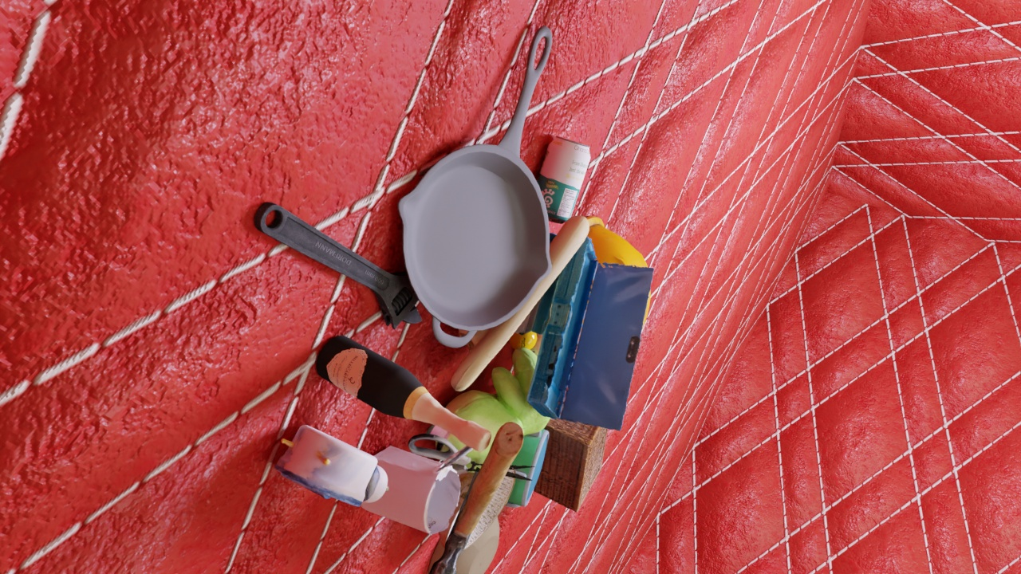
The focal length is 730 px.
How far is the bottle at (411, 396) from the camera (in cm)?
66.6
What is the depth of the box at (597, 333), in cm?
93.2
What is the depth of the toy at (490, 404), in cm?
96.8
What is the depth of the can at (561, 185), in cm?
91.6
